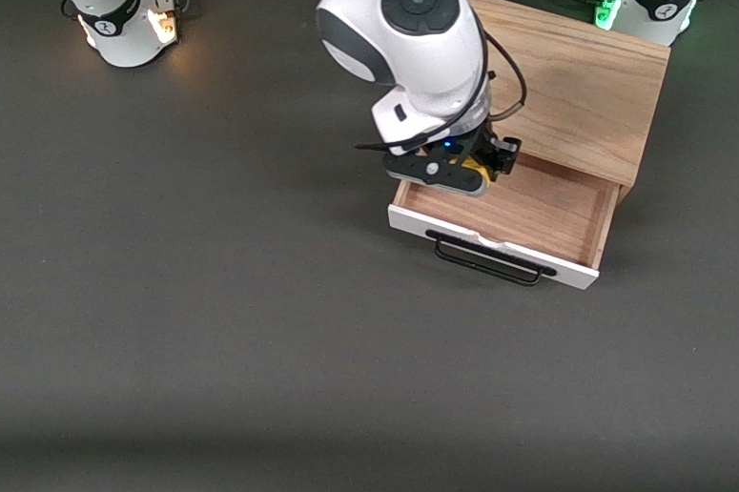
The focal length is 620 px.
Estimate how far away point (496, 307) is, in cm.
106.6
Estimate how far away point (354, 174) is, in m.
1.17
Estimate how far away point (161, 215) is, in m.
1.15
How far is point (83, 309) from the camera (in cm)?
109.0
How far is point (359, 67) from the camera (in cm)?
61.3
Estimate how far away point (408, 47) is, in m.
0.54
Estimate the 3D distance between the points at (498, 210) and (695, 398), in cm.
43.6
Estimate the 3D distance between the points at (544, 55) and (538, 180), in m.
0.20
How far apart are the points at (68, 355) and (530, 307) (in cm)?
79.3
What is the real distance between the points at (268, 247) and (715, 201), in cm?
80.4
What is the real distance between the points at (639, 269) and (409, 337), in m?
0.41
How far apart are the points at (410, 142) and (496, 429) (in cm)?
54.7
